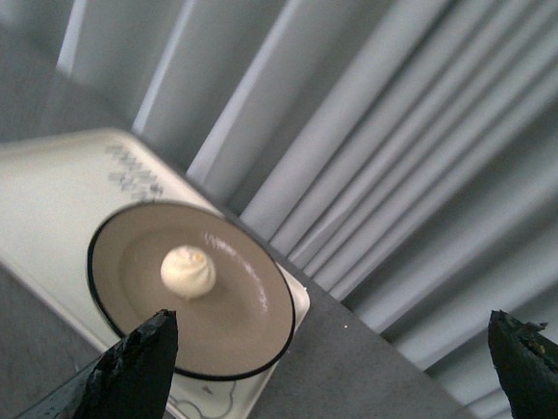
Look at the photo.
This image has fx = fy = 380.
Along the approach direction, how far must the gripper still advance to reach the plate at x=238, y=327? Measure in inches. A rough figure will do.
about 9 inches
Please give the horizontal and the vertical move that line up the jaws with the plate. Measure in inches. A rough figure will do.
left: 3 inches / down: 8 inches
